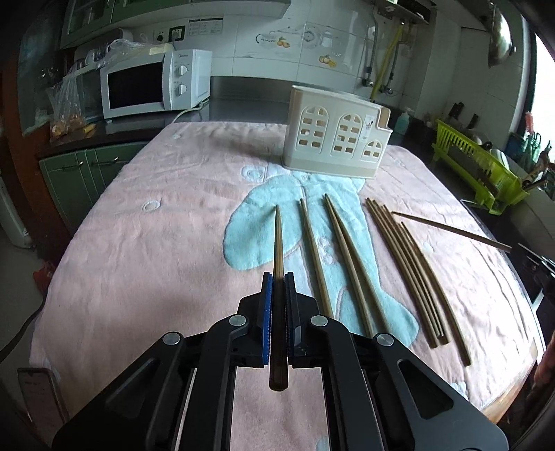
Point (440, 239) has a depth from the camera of twenty-nine centimetres.
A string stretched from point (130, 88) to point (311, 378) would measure ninety-eight centimetres.
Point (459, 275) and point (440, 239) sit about eight centimetres from each other.
